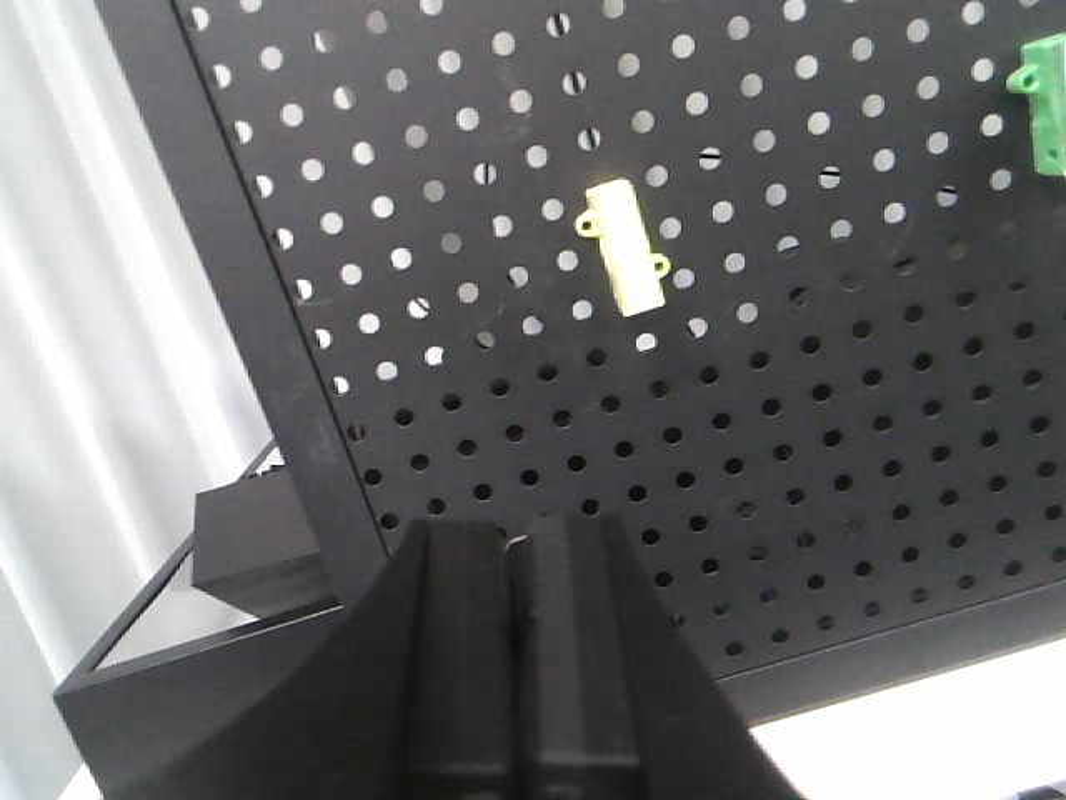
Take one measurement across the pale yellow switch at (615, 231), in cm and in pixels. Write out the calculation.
Real span ≈ 3.8 cm
Opposite edges: (595, 187), (651, 308)
Span in pixels = √((651 - 595)² + (308 - 187)²) = 133 px
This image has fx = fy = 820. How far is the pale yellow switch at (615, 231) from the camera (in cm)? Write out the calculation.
Depth = focal length × real span / span in pixels = 820 × 3.8 / 133 = 23.4 cm
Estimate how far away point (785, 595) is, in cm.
27.2
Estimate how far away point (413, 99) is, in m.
0.23
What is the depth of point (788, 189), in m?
0.24
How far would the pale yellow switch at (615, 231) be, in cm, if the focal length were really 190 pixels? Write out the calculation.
Depth = focal length × real span / span in pixels = 190 × 3.8 / 133 = 5.4 cm
